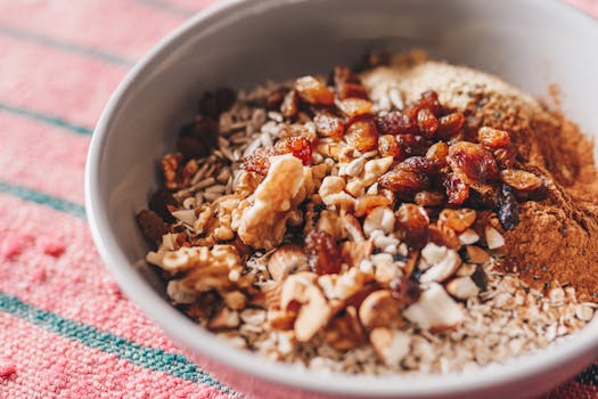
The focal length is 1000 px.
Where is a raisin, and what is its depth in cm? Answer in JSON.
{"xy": [473, 161], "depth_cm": 26.1}
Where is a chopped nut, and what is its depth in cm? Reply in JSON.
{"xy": [272, 203], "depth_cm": 25.5}
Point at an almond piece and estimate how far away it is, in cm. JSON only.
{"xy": [434, 309], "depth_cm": 24.0}
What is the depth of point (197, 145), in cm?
28.7
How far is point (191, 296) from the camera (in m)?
0.249
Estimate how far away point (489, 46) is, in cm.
30.9
